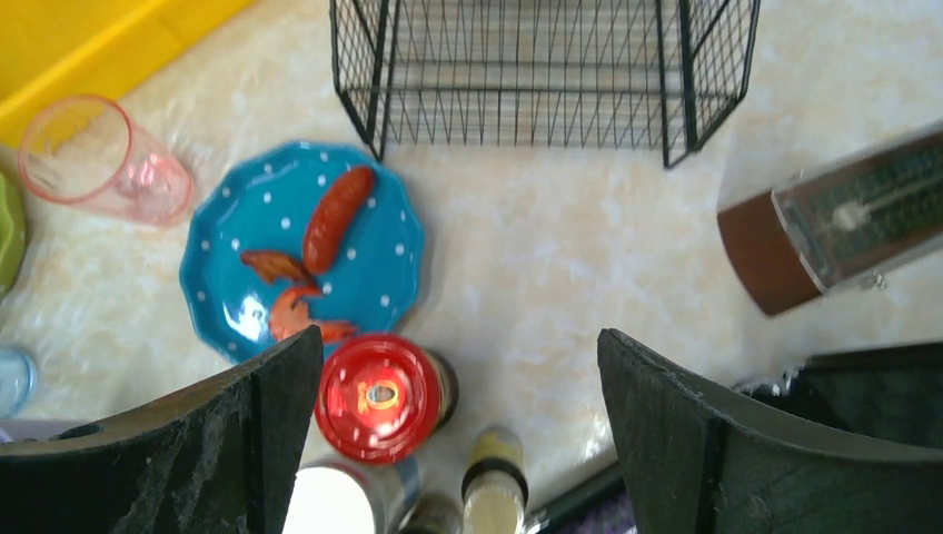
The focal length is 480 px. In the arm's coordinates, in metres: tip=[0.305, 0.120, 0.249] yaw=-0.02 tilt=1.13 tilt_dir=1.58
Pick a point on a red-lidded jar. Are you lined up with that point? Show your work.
Red-lidded jar: at (387, 392)
Spot straight below the gripper: (481, 374)
Gap right in the picture: about -0.044 m
Gap up in the picture: about -0.015 m
Picture right, in the arm's axes = (cos(yaw), sin(yaw)) = (cos(-0.02), sin(-0.02)) = (1.000, -0.020)
Picture up, in the arm's axes = (-sin(yaw), cos(yaw)) = (0.020, 1.000)
Move = gap right * picture right + gap up * picture up = -0.044 * (1.000, -0.020) + (-0.015) * (0.020, 1.000) = (-0.044, -0.014) m
Target = tip + move = (0.305, 0.120) + (-0.044, -0.014) = (0.261, 0.106) m
Length of the move = sqrt((-0.044)^2 + (-0.014)^2) = 0.046 m
Lined up (within 0.02 m)? 0.046 >= 0.02, so no
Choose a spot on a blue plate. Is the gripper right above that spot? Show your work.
Blue plate: at (254, 216)
Spot straight below the gripper: (481, 374)
Gap right in the picture: about -0.192 m
Gap up in the picture: about 0.131 m
Picture right, in the arm's axes = (cos(yaw), sin(yaw)) = (cos(-0.02), sin(-0.02)) = (1.000, -0.020)
Picture up, in the arm's axes = (-sin(yaw), cos(yaw)) = (0.020, 1.000)
Move = gap right * picture right + gap up * picture up = -0.192 * (1.000, -0.020) + 0.131 * (0.020, 1.000) = (-0.189, 0.135) m
Target = tip + move = (0.305, 0.120) + (-0.189, 0.135) = (0.116, 0.255) m
Length of the move = sqrt((-0.189)^2 + 0.135^2) = 0.232 m
Lined up (within 0.02 m)? 0.232 >= 0.02, so no
